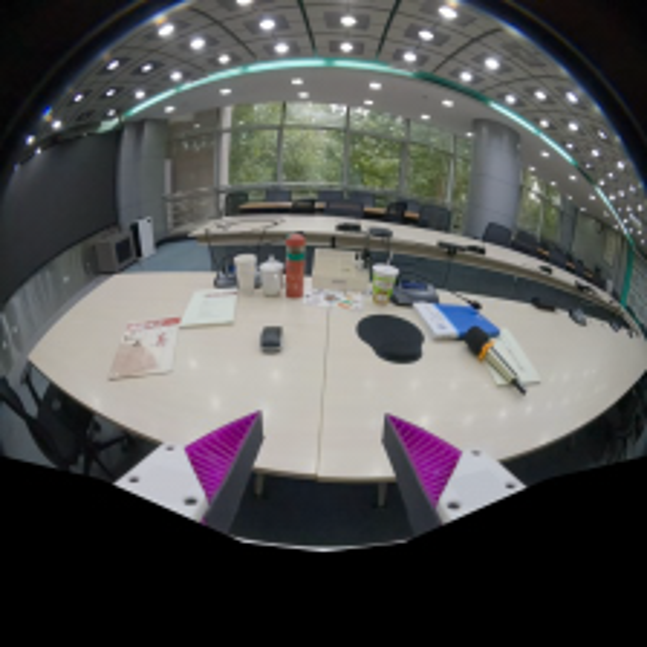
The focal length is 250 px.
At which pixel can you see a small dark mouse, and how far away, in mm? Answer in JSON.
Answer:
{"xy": [272, 339], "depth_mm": 648}

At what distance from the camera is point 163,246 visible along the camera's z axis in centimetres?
427.4

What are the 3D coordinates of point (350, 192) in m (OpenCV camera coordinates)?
(0.578, -2.803, 4.909)

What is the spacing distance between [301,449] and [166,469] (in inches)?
14.69

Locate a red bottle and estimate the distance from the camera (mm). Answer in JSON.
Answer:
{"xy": [296, 267], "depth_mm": 850}

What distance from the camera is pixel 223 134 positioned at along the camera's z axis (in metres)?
4.01

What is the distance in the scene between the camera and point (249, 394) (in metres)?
0.51

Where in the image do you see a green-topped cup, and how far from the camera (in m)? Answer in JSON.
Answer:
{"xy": [382, 284], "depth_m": 0.845}

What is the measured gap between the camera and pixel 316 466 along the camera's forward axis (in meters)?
0.38

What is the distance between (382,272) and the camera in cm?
82.3

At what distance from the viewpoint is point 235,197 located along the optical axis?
4346 millimetres

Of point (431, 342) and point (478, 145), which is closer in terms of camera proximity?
point (431, 342)

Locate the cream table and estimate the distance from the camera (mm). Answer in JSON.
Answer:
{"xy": [290, 391], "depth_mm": 532}

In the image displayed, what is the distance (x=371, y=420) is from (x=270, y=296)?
1.990 feet

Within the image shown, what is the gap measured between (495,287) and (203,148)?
596.9 cm

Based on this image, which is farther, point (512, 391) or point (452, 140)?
point (452, 140)

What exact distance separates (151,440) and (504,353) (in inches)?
38.90

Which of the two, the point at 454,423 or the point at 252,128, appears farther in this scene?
the point at 252,128

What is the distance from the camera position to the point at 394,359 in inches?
25.34

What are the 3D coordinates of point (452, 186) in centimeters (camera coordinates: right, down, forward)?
(307.0, -327.0, 483.7)

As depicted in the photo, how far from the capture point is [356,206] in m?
2.79
